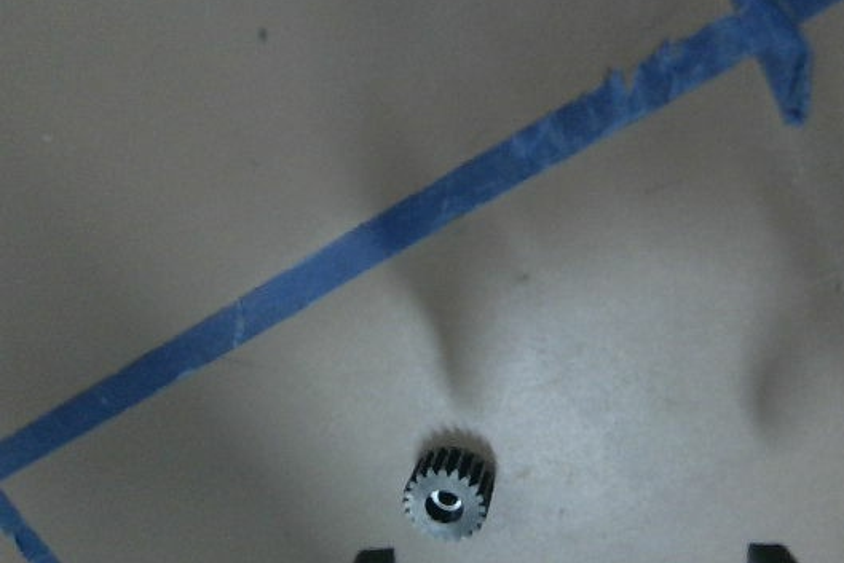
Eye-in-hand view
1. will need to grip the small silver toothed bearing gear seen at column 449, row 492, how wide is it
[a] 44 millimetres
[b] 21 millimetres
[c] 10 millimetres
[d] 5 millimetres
b
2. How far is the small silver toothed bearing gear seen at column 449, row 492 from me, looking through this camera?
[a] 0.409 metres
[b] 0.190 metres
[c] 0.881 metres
b
